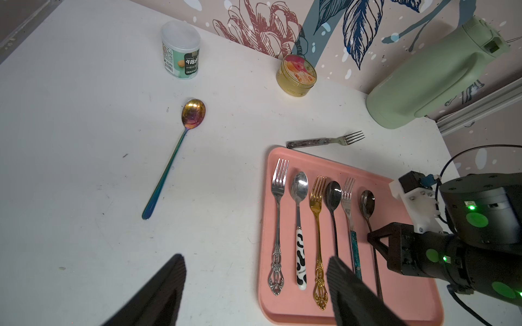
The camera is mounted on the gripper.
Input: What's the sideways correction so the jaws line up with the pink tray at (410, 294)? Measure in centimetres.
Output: Right: 29.5 cm
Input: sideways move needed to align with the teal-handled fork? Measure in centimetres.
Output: Right: 21.3 cm
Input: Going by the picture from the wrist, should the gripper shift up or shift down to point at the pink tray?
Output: Down
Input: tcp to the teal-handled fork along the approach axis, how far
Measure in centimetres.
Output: Roughly 28.9 cm
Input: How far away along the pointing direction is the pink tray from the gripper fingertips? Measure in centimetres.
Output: Roughly 14.1 cm
